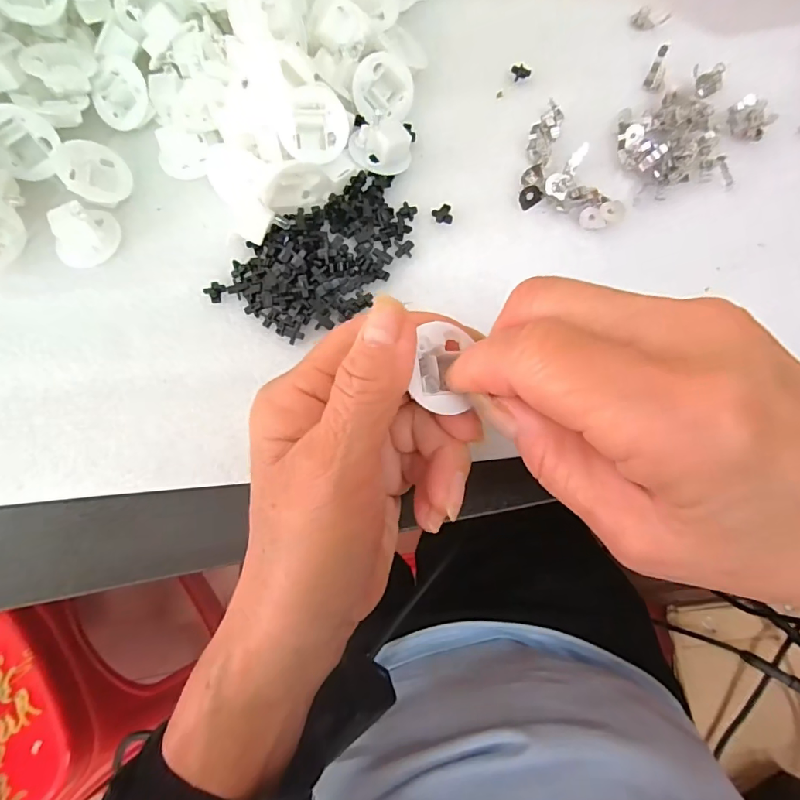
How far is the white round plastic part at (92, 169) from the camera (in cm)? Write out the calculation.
Edges: (54, 150), (130, 194)
Actual size ≈ 4.5 cm
Size in pixels = √((130 − 54)² + (194 − 150)²) = 88 px
Focal length ≈ 470 px
Depth = focal length × actual size ÷ size in pixels = 470 × 4.5 ÷ 88 = 24.0 cm
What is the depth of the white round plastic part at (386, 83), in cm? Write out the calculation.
Edges: (379, 51), (379, 121)
Actual size ≈ 3.7 cm
Size in pixels = 121 − 51 = 70 px
Depth = focal length × actual size ÷ size in pixels = 470 × 3.7 ÷ 70 = 24.8 cm
